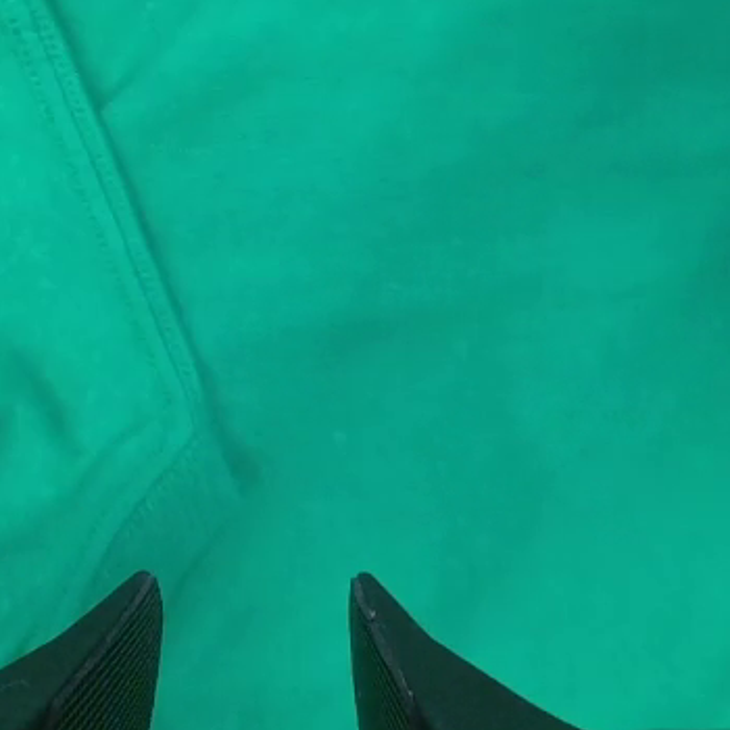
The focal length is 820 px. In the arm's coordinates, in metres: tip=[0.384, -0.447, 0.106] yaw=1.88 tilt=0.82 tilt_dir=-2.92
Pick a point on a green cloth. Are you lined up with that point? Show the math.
Green cloth: pixel (518, 299)
Spot straight below the gripper: (238, 523)
Gap right in the picture ≈ 0.081 m
Gap up in the picture ≈ 0.063 m
Picture right, in the arm's axes = (cos(yaw), sin(yaw)) = (cos(1.88), sin(1.88)) = (-0.304, 0.953)
Picture up, in the arm's axes = (-sin(yaw), cos(yaw)) = (-0.953, -0.304)
Move = gap right × picture right + gap up × picture up = 0.081 × (-0.304, 0.953) + 0.063 × (-0.953, -0.304) = (-0.085, 0.058) m
New position = tip + move = (0.384, -0.447) + (-0.085, 0.058) = (0.299, -0.389) m
Length of the move = √((-0.085)² + 0.058²) = 0.103 m
Lined up (within 0.02 m)? 0.103 ≥ 0.02, so no
